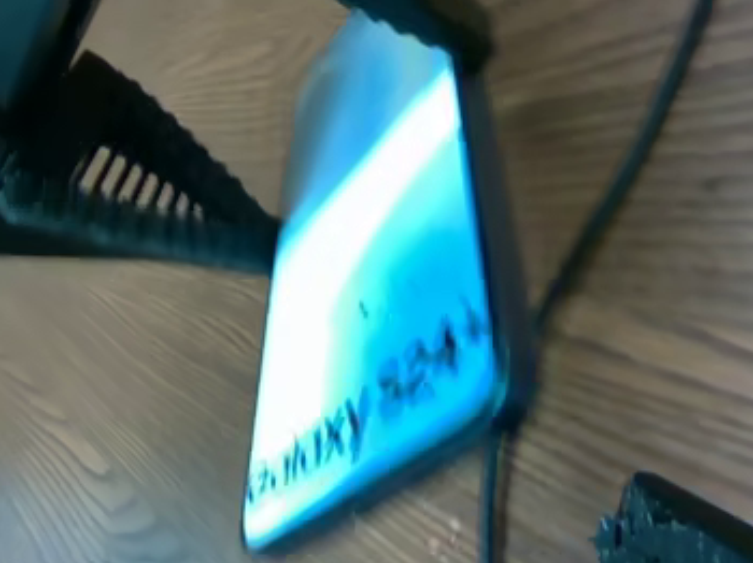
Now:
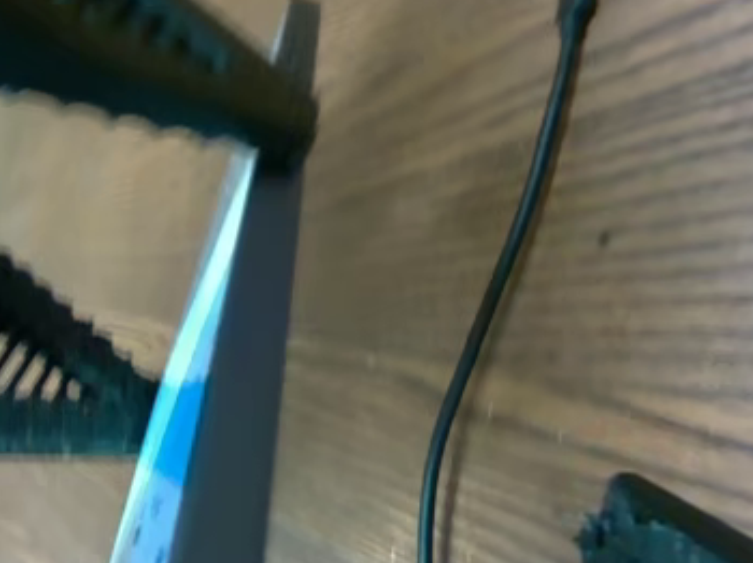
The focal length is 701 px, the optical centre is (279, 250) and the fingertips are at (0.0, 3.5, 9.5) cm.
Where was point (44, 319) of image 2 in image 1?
[190, 158]
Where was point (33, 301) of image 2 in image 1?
[180, 141]
